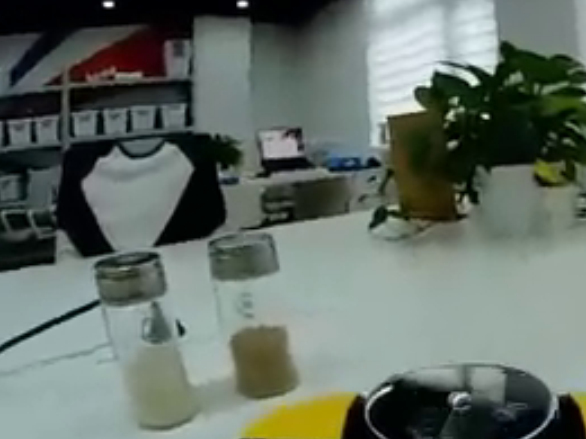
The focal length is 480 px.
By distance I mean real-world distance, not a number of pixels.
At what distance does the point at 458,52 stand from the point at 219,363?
3204 mm

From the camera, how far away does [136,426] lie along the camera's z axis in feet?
1.094

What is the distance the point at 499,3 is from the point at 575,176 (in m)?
2.365

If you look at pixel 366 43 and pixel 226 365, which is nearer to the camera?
pixel 226 365

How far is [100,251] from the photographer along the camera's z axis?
3.717ft

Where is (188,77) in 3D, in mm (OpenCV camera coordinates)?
(-1218, -1472, 4973)

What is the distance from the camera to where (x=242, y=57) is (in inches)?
204.68

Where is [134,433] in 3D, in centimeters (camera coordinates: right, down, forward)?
(-13.3, 15.6, 32.3)

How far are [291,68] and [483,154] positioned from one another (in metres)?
4.968

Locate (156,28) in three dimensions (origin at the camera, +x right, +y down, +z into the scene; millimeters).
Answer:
(-1685, -2043, 4962)

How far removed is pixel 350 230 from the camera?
41.91 inches

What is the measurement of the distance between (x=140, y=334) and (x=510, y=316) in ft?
1.155

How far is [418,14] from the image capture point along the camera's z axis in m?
3.475

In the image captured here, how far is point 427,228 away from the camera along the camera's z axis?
0.971 m

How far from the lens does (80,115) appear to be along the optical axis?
4.545 m

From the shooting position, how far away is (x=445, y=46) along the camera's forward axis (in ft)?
10.547

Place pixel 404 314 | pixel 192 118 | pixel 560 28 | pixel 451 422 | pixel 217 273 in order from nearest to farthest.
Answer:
1. pixel 451 422
2. pixel 217 273
3. pixel 404 314
4. pixel 560 28
5. pixel 192 118

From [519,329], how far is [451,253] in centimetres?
34.3

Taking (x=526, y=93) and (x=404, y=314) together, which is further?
(x=526, y=93)

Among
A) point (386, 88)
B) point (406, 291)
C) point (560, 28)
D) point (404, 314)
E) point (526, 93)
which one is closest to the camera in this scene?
point (404, 314)

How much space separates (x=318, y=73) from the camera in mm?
5186

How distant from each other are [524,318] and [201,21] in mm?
5312

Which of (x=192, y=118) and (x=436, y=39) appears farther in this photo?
(x=192, y=118)
